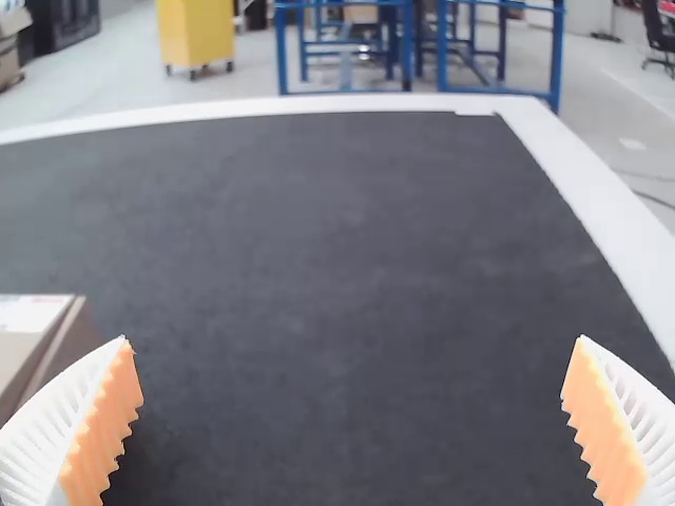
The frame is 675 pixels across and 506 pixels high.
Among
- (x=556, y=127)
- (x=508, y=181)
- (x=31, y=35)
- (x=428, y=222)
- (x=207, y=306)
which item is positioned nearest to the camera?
(x=207, y=306)

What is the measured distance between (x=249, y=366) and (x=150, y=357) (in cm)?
7.9

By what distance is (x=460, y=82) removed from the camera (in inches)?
141.02

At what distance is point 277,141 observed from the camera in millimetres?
825

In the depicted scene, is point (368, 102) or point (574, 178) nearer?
point (574, 178)

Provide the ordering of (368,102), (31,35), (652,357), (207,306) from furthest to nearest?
1. (31,35)
2. (368,102)
3. (207,306)
4. (652,357)

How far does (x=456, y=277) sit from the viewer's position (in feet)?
1.630

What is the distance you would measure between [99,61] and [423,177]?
5436 mm

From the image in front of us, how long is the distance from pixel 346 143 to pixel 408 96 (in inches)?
11.95

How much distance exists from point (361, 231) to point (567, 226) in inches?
8.69

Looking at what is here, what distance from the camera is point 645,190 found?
2.426m

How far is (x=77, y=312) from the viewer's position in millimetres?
307

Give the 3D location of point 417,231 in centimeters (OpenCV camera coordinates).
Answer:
(7.1, -3.4, 57.3)

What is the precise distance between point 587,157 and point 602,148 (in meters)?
2.452

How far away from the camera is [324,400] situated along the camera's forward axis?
0.373 metres

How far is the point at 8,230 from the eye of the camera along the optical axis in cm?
61.4

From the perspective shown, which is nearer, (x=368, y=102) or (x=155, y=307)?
(x=155, y=307)

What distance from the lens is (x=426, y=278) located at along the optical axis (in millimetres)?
498

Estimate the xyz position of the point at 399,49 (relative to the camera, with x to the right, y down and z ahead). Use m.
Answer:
(0.377, -1.528, 3.834)

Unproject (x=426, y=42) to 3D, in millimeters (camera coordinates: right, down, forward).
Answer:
(595, -1642, 3962)

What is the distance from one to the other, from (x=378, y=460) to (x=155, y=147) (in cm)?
67.3

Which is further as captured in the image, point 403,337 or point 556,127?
point 556,127

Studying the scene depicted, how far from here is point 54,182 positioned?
74.6cm
